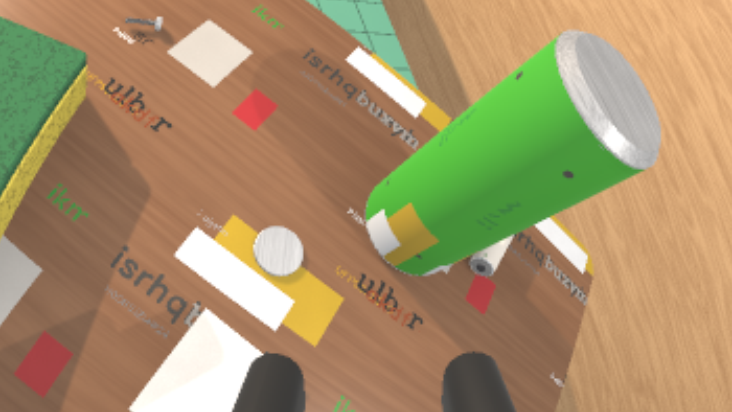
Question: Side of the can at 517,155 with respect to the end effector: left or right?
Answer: right

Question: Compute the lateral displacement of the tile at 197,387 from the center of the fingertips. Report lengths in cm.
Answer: 6.7 centimetres to the left

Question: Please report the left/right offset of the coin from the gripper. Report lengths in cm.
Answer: 4.0 centimetres to the left

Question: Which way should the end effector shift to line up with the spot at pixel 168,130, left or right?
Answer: left

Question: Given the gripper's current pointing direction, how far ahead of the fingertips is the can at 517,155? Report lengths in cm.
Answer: 5.6 centimetres

